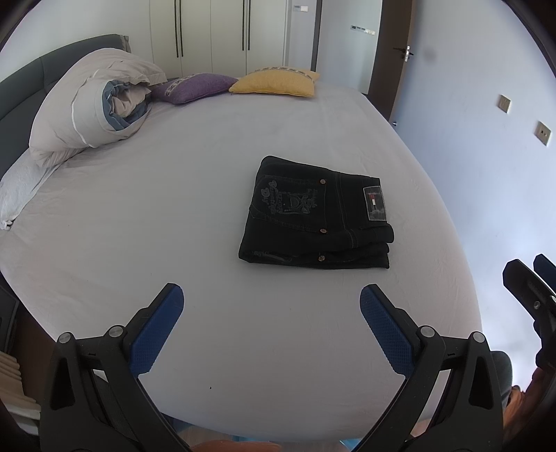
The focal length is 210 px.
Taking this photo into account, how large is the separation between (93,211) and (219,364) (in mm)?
480

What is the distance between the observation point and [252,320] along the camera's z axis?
0.29 metres

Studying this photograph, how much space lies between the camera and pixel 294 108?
830mm

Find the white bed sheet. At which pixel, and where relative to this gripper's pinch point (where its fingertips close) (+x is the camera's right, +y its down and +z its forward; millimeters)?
(173, 208), offset (-215, -77, 295)

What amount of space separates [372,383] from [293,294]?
19.0 centimetres

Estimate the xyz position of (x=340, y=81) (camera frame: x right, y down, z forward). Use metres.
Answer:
(1.080, -2.423, 2.881)

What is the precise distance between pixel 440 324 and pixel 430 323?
27mm

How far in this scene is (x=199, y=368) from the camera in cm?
23.8

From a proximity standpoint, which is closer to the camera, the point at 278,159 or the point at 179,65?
the point at 278,159

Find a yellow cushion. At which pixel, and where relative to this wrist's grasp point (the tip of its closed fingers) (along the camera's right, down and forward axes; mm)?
(274,81), offset (-2, -801, 817)

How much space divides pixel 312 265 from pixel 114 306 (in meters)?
0.35

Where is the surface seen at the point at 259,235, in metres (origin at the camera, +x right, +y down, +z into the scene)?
(-0.025, 0.012, 0.359)

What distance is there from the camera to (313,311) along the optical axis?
0.30 meters

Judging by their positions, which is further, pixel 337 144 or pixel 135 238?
pixel 337 144

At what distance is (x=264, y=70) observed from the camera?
988 mm

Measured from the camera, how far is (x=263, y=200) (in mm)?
406

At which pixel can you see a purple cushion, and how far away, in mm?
(195, 87), 897 mm

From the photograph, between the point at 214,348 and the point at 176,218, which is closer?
the point at 214,348

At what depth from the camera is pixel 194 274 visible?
1.096 ft

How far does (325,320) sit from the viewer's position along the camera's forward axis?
29.5 centimetres

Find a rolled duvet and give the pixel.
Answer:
[93, 104]
